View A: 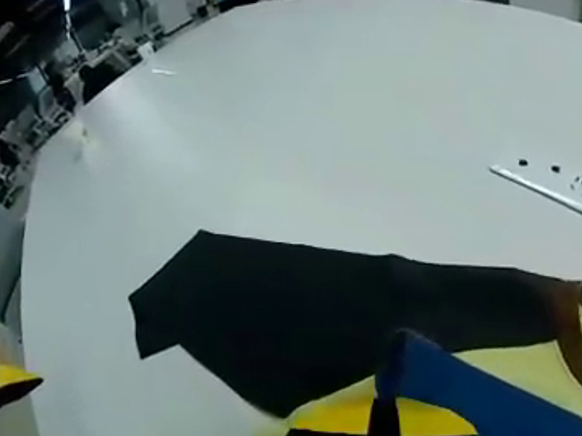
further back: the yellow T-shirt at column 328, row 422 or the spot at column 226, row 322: the spot at column 226, row 322
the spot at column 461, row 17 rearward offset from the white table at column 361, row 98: 14.9cm
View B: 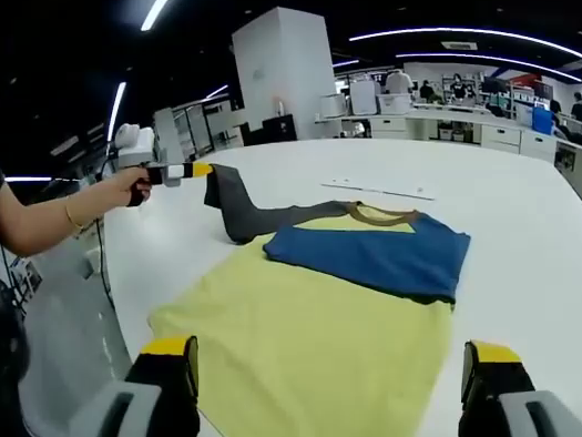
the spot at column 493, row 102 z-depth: 323.8cm
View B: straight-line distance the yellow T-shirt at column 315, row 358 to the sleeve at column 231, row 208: 32.5cm
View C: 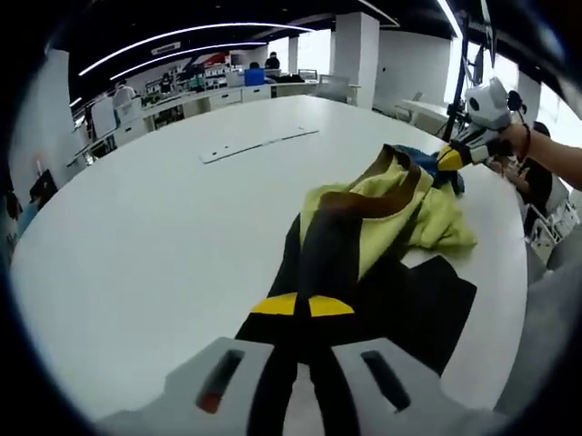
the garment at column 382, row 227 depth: 14.6cm
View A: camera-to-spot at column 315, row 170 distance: 35.9cm
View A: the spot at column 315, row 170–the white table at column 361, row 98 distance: 14.6cm
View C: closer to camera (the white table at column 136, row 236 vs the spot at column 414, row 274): the spot at column 414, row 274
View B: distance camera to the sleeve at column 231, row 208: 45.1cm
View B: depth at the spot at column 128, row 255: 53.8cm
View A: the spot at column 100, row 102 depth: 110.0cm
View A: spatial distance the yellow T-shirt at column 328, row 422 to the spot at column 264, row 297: 18.7cm
